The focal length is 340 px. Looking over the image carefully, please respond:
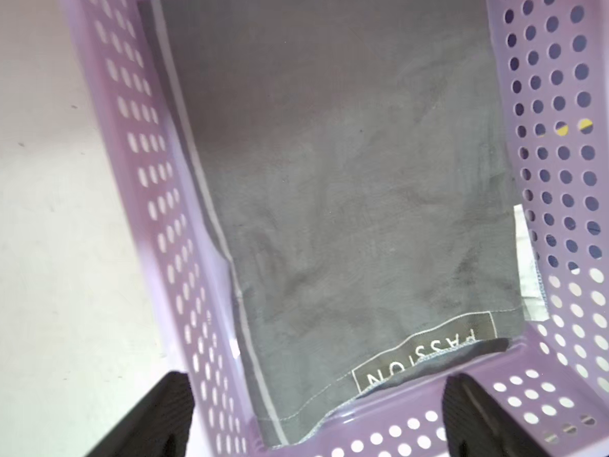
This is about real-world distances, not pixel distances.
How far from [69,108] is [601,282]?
333 mm

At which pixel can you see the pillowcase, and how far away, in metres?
(344, 163), 0.205 metres

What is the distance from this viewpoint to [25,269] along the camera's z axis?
214mm

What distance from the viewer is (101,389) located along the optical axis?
0.24 m

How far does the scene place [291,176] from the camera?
0.20m

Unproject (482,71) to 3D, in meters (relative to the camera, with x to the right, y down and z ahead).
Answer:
(0.113, -0.094, 0.208)

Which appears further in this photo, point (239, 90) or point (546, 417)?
point (546, 417)

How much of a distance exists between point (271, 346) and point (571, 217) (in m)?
0.20

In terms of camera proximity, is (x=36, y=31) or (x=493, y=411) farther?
(x=36, y=31)

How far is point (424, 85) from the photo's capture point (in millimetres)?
203

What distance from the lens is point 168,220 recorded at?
7.01 inches

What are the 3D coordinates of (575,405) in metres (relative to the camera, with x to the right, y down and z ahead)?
(0.184, 0.111, 0.237)

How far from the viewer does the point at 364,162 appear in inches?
8.16

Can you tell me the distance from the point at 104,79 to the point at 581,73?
24.4cm

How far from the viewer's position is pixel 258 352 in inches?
8.64

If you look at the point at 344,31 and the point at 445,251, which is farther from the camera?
the point at 445,251

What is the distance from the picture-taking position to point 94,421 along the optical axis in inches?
9.47

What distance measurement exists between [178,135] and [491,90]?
0.20 m
